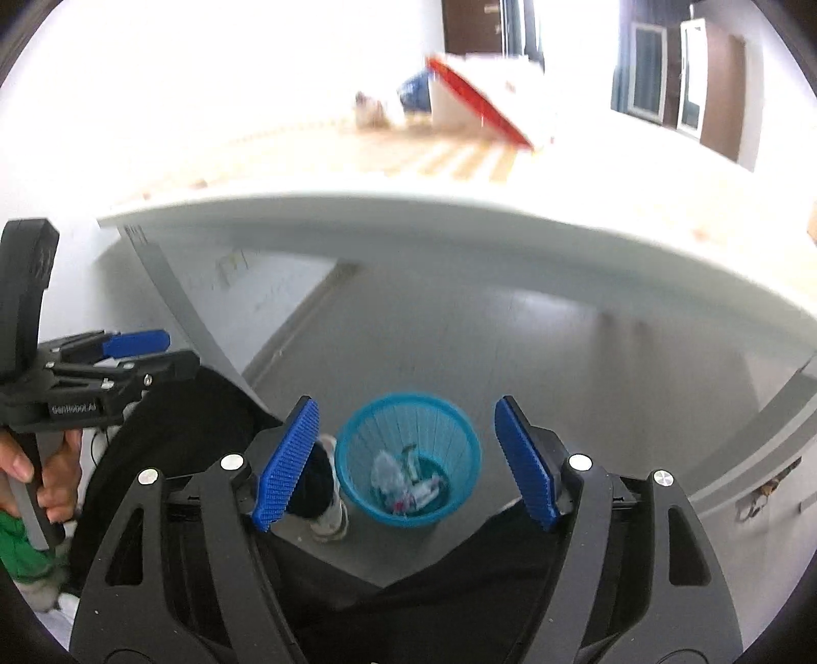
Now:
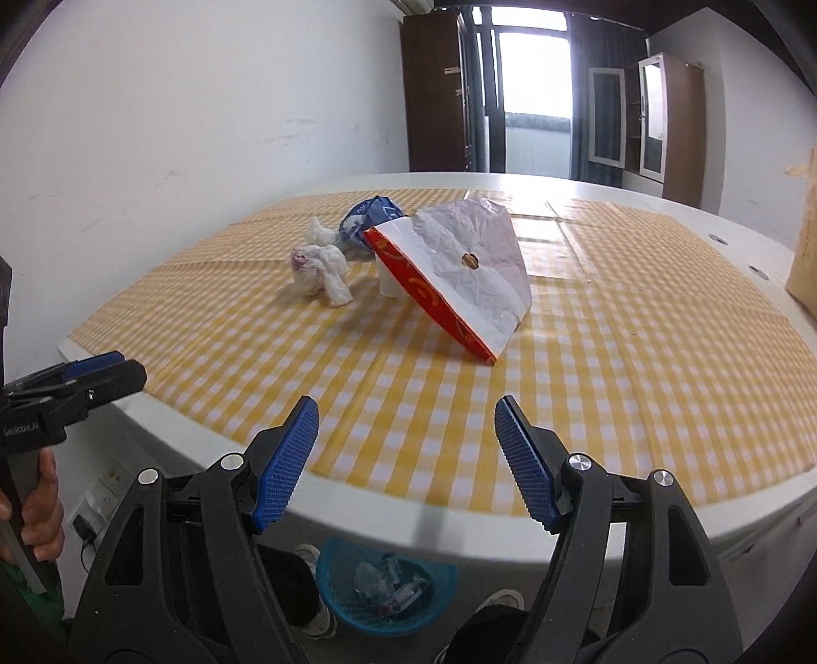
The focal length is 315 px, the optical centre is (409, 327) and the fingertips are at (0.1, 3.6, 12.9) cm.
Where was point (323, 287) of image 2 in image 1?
[383, 117]
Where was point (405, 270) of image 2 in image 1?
[457, 84]
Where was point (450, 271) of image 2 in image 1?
[495, 89]
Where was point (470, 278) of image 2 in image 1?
[511, 97]
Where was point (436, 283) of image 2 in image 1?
[483, 92]
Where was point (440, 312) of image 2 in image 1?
[486, 111]
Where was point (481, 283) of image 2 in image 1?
[520, 101]
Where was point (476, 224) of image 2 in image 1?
[516, 68]
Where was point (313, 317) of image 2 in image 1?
[373, 137]
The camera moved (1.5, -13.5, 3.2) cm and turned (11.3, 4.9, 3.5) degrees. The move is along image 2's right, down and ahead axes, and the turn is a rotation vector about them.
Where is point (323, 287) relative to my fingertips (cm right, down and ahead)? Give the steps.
Match in image 1: (383, 117)
Lens distortion: too large to triangulate
Estimated depth ~ 31.9 cm
Right of the camera ~ -8.9 cm
Down from the camera ~ -4.2 cm
From the fingertips = (right, down, depth) - fingertips = (-8.9, -4.2, 31.9) - (0.1, 3.6, 12.9) = (-9.0, -7.8, 19.0) cm
Would closing now pinch that exact spot? no
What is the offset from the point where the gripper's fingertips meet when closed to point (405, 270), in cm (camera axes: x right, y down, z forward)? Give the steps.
Match in image 1: (457, 84)
Lens distortion: too large to triangulate
Estimated depth ~ 23.4 cm
Right of the camera = (x - centre x) * depth / focal length = (405 - 409) * 23.4 / 315 = -0.3 cm
Down from the camera = (y - centre y) * depth / focal length = (270 - 327) * 23.4 / 315 = -4.2 cm
From the fingertips = (right, down, depth) - fingertips = (-0.3, -4.2, 23.4) - (0.1, 3.6, 12.9) = (-0.4, -7.8, 10.5) cm
Would closing now pinch that exact spot? no
